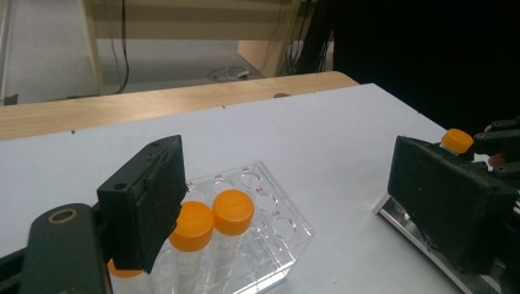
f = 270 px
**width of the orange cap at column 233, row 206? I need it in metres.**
0.019 metres.

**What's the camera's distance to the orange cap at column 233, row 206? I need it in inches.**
5.2 inches.

